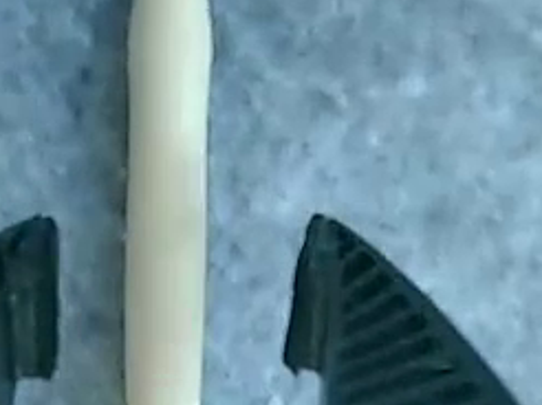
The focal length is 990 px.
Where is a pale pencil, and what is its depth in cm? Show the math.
Position in the image: (166, 86)
Opposite edges: (124, 247), (206, 250)
Apparent size = √((206 − 124)² + (250 − 247)²) = 82 px
True size ≈ 1.1 cm
Depth = focal length × true size / apparent size = 990 × 1.1 / 82 = 13.3 cm
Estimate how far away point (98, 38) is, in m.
0.13
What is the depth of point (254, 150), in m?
0.14
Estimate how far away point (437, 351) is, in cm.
10.1
